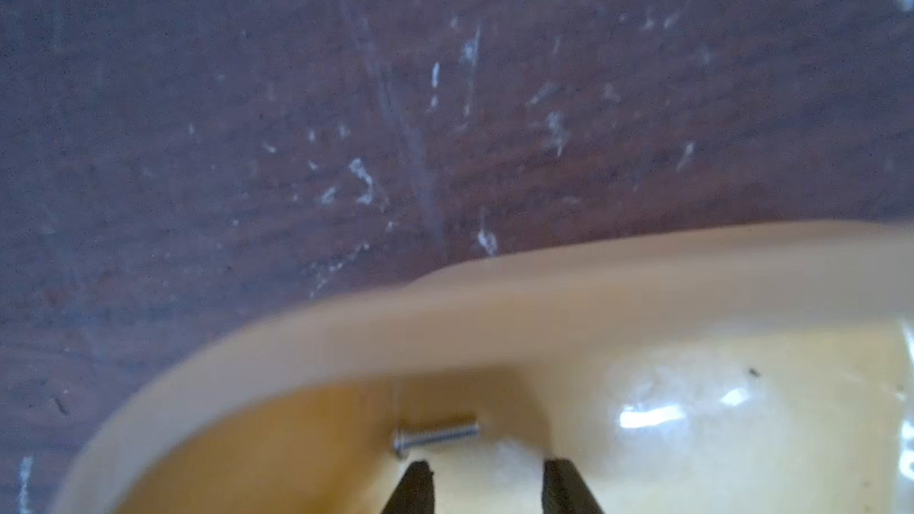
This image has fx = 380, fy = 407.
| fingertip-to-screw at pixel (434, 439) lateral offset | 13 millimetres to the left |
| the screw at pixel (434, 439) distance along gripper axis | 11 millimetres |
